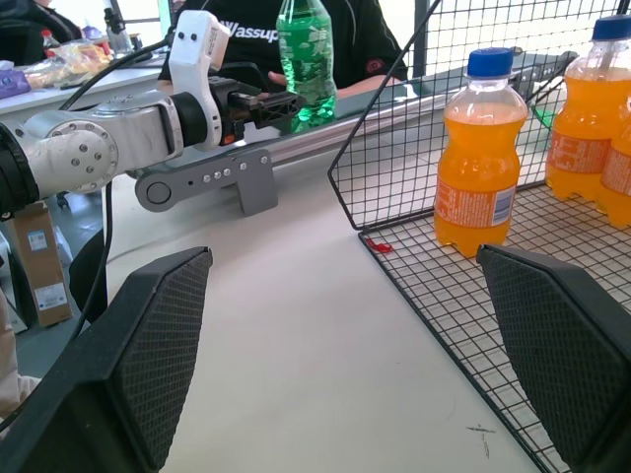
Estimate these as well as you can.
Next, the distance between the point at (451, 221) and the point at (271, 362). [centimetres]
My estimate is 18.1cm.
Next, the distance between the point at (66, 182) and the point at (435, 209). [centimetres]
My estimate is 29.7cm.
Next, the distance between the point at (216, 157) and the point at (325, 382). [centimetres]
My estimate is 25.2cm.
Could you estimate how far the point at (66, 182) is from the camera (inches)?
That's 11.5in.
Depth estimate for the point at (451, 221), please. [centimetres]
Close to 32.0cm.
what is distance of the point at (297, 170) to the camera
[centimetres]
Maybe 53.5cm.
